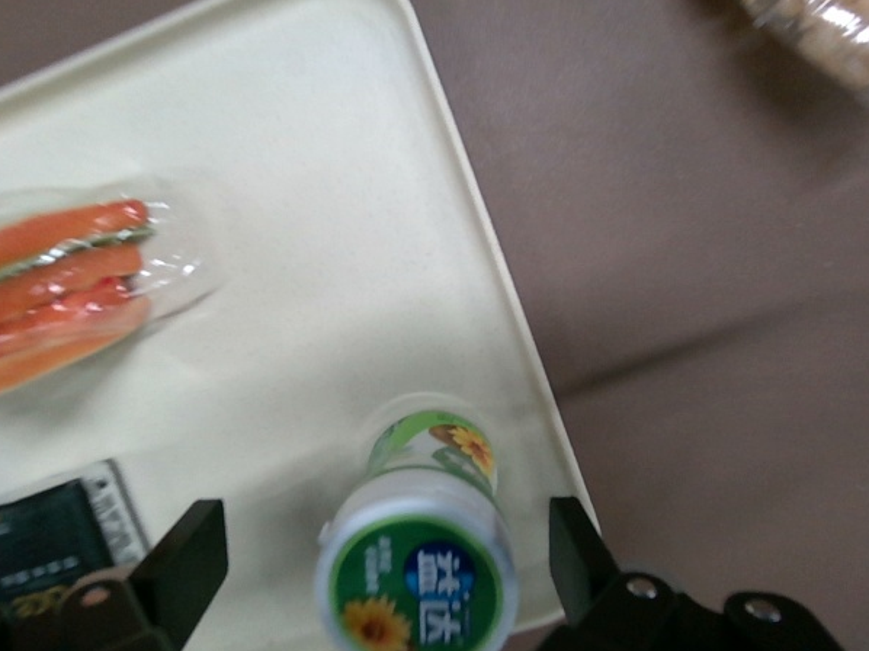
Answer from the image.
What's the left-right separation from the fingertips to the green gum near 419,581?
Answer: Right by 0.8 cm.
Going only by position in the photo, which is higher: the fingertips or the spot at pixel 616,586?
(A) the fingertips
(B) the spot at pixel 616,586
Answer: A
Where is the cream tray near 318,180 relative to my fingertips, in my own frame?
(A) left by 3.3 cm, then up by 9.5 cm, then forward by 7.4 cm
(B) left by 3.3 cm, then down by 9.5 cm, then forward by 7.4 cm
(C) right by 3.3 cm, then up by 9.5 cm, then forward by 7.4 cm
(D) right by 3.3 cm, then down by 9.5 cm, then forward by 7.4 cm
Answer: A
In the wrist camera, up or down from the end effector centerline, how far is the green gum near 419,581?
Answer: Down by 1.5 cm.
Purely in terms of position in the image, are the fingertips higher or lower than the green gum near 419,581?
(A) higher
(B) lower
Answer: A
